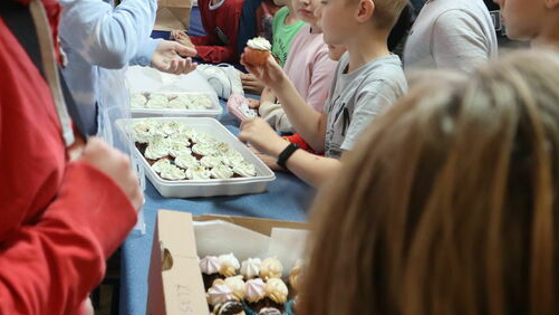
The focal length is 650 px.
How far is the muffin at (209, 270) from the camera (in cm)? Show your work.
Endpoints: (204, 256), (209, 286)
Physical span ≈ 7.5 cm
Span in pixels = √((209 − 204)² + (286 − 256)²) = 30 px
Distance = focal length × physical span / span in pixels = 650 × 7.5 / 30 = 162.5 cm
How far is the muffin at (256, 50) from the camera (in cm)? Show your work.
Endpoints: (242, 54), (270, 54)
Physical span ≈ 9.0 cm
Span in pixels = 270 − 242 = 28 px
Distance = focal length × physical span / span in pixels = 650 × 9.0 / 28 = 208.9 cm
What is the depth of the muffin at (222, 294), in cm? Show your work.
Endpoints: (208, 303), (236, 296)
Physical span ≈ 6.7 cm
Span in pixels = √((236 − 208)² + (303 − 296)²) = 29 px
Distance = focal length × physical span / span in pixels = 650 × 6.7 / 29 = 150.2 cm
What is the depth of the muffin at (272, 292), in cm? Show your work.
Endpoints: (278, 278), (273, 306)
Physical span ≈ 7.0 cm
Span in pixels = √((278 − 273)² + (306 − 278)²) = 28 px
Distance = focal length × physical span / span in pixels = 650 × 7.0 / 28 = 162.5 cm
